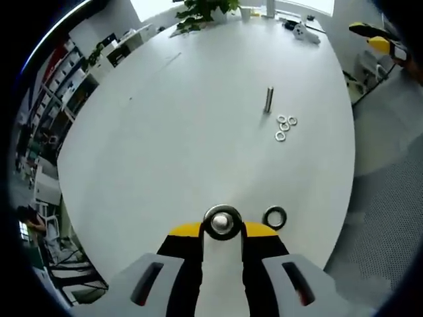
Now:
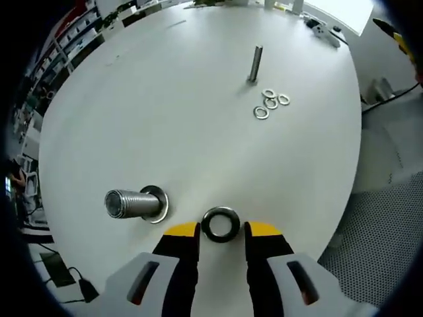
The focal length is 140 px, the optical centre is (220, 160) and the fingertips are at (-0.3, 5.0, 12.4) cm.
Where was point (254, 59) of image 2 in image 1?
[268, 98]
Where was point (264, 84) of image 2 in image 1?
[275, 111]
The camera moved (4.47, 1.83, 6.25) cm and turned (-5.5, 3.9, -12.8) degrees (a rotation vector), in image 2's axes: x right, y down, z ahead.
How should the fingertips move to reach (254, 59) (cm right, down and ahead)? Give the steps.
In image 1: (268, 98)
Lens distortion: too large to triangulate
Depth by eye: about 13.1 cm
Right of the camera: about 4.1 cm
Down from the camera: about -12.0 cm
From the fingertips = (right, down, depth) - fingertips = (4.1, -12.0, 13.1) - (-0.3, 5.0, 12.4) = (4.4, -17.0, 0.7) cm
Between the fingers? no
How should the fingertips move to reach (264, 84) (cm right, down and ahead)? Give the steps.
In image 1: (275, 111)
Lens distortion: too large to triangulate
Depth by eye: about 17.0 cm
Right of the camera: about 6.2 cm
Down from the camera: about -10.8 cm
From the fingertips = (right, down, depth) - fingertips = (6.2, -10.8, 17.0) - (-0.3, 5.0, 12.4) = (6.5, -15.8, 4.6) cm
Between the fingers? no
